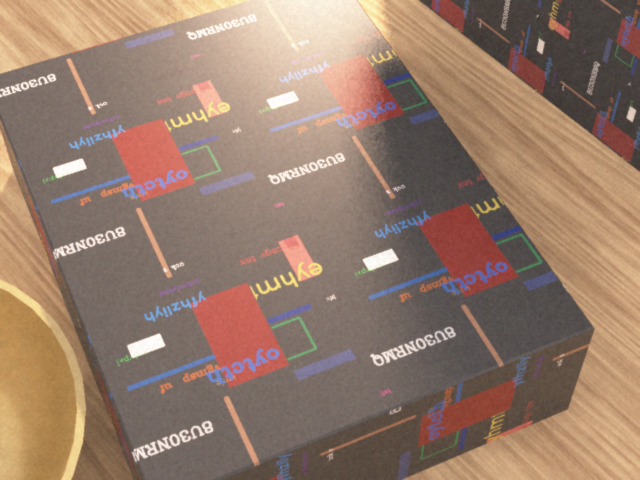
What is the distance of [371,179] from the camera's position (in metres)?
0.45

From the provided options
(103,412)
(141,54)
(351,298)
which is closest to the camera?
(351,298)

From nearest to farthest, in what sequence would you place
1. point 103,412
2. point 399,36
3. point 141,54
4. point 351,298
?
point 351,298, point 103,412, point 141,54, point 399,36

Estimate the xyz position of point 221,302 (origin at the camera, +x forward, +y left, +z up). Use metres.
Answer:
(0.415, 0.035, -0.022)

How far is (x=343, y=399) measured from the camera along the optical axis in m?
0.39

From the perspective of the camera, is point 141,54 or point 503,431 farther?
point 141,54

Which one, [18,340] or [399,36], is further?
[399,36]

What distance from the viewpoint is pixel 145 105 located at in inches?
18.77

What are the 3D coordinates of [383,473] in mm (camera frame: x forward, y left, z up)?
(424, -23, -85)

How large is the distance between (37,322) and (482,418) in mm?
167

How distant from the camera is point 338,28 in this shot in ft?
1.66

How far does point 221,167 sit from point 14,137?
0.280 ft

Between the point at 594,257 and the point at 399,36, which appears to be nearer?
the point at 594,257

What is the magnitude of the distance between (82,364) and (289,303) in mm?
103

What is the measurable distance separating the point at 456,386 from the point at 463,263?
0.05 metres

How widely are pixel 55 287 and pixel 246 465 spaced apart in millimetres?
155

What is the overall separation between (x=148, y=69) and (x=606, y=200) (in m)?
0.21

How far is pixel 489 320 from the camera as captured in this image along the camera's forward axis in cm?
41.1

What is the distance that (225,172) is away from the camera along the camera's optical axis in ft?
1.49

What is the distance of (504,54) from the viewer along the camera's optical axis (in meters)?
0.57

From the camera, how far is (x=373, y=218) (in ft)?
1.44

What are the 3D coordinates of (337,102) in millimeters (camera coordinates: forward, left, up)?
(478, -7, 57)

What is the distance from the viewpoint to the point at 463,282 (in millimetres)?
421
